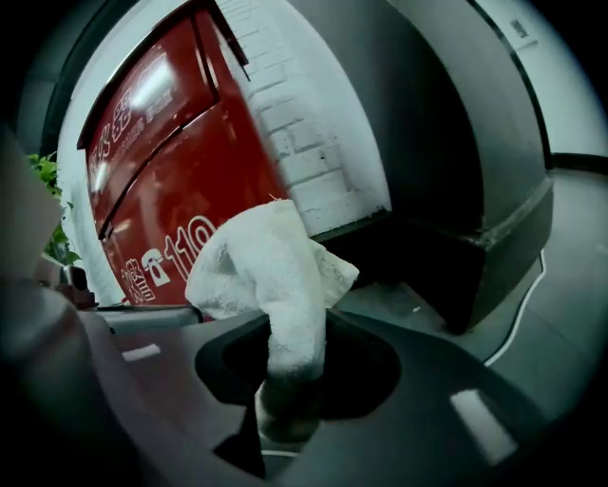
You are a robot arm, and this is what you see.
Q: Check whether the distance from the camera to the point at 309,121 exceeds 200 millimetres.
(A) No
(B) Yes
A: B
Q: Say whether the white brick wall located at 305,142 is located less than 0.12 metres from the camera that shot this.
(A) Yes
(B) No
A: B
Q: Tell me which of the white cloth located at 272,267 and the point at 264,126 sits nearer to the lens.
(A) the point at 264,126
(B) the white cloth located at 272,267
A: B
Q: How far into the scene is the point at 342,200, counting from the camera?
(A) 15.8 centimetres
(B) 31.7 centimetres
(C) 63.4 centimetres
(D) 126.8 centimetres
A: B
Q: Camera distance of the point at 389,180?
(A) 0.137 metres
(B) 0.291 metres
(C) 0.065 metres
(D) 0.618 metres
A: B
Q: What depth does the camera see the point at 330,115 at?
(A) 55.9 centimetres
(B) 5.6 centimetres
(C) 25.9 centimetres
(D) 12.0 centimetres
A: C
